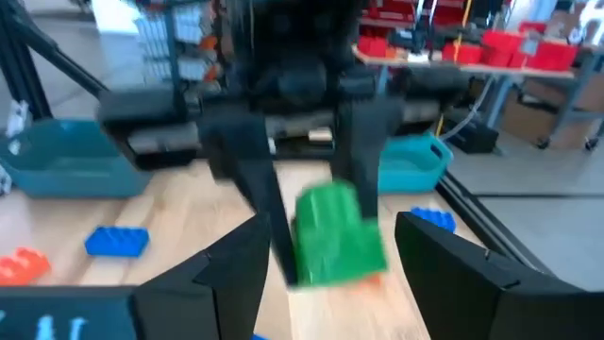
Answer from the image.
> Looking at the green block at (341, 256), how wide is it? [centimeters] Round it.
Best guess: 3 cm.
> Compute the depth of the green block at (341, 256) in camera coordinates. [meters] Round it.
It's about 0.10 m away.
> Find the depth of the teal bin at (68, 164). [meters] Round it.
Roughly 0.53 m from the viewpoint.
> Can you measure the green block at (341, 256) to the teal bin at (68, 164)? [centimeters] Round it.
Approximately 60 cm.
